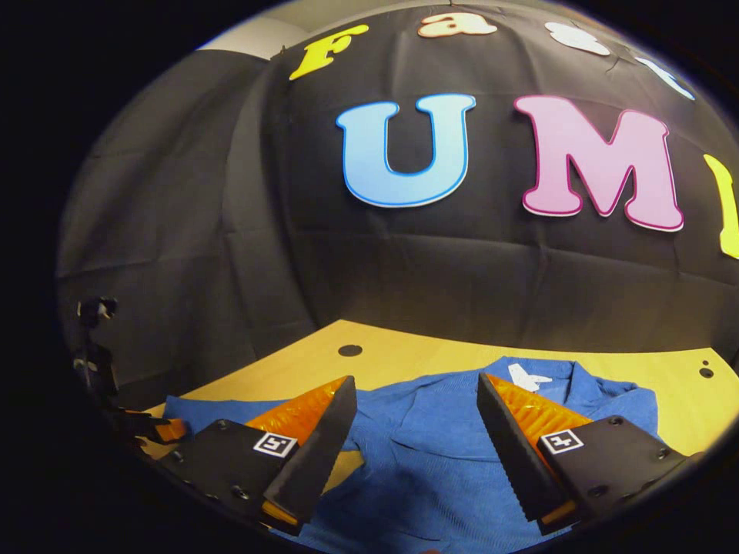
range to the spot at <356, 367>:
0.450 m
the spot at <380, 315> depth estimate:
0.629 m
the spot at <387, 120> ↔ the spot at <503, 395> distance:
0.596 m
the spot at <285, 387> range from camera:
0.386 m
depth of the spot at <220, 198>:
0.588 m
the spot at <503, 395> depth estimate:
0.101 m
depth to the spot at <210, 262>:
0.628 m
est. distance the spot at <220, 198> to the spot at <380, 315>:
0.602 m
